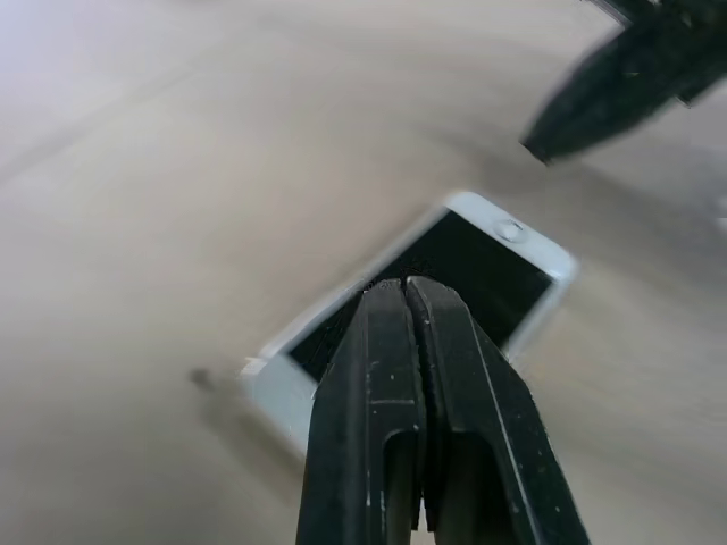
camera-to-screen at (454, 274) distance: 169 mm
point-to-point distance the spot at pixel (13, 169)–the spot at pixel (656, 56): 251 mm
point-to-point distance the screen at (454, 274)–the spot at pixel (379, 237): 33 mm
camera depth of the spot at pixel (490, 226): 188 mm
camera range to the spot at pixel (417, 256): 173 mm
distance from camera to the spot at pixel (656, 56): 160 mm
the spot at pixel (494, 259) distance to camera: 176 mm
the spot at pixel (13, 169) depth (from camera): 179 mm
